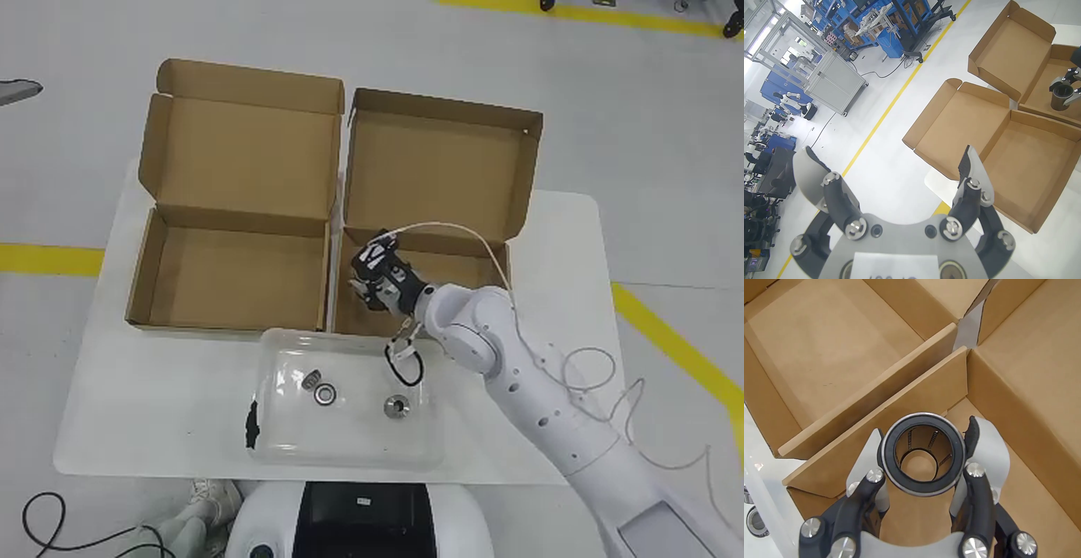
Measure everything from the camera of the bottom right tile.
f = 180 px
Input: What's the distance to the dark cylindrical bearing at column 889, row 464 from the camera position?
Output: 0.098 m
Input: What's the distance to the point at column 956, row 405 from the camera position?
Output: 0.217 m
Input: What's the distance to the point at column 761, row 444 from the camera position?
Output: 0.160 m
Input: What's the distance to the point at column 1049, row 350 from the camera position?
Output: 0.133 m
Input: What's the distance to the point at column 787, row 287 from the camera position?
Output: 0.287 m
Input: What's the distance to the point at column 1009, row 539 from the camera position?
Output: 0.065 m
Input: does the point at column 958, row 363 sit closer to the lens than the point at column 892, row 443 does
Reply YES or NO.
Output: NO
